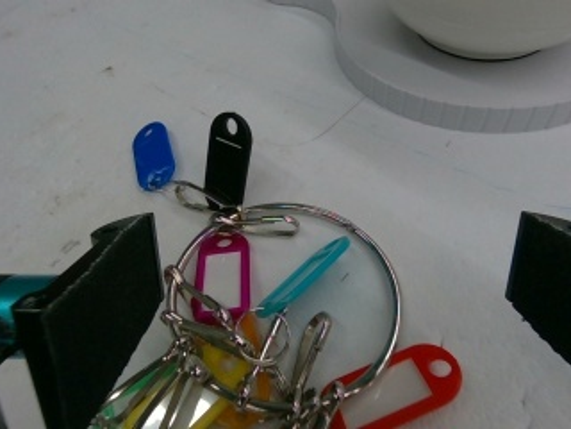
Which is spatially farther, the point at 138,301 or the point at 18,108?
the point at 18,108

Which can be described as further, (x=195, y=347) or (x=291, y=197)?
(x=291, y=197)

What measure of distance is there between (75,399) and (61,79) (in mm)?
269

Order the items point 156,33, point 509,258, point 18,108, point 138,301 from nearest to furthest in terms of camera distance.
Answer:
point 138,301 < point 509,258 < point 18,108 < point 156,33

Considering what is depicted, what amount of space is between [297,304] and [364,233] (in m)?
0.042

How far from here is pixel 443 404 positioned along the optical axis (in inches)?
4.53

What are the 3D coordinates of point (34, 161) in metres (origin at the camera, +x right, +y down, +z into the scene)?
(-0.142, -0.030, 0.221)

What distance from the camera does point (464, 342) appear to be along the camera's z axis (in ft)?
0.439

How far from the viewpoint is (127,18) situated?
309 millimetres

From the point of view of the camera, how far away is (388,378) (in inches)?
4.99

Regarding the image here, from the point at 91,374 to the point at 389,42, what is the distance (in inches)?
8.59

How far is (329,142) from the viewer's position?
0.199 m

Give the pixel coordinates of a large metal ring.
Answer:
(388, 269)

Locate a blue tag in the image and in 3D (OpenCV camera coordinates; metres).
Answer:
(154, 156), at (-0.067, -0.030, 0.199)

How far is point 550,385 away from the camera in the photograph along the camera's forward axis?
0.123 metres

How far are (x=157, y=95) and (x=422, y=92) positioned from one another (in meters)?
0.156

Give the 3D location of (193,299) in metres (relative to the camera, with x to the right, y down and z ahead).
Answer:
(-0.036, 0.033, 0.152)

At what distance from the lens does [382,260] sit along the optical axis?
0.155 metres

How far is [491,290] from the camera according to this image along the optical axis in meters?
0.143
